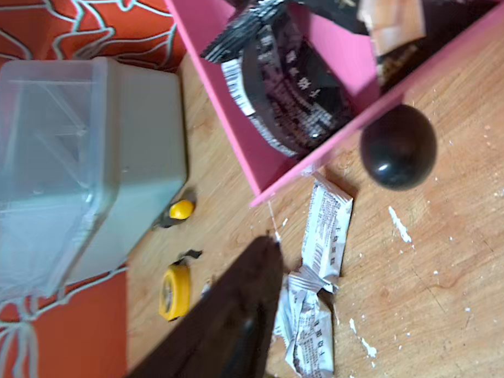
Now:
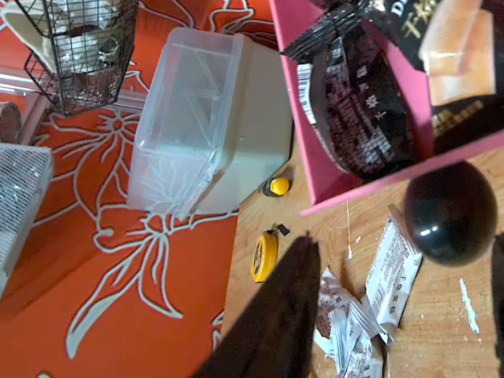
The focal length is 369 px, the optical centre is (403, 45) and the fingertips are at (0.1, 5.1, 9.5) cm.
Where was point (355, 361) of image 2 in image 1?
[305, 320]
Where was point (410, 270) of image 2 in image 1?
[343, 220]
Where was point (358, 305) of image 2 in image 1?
[298, 275]
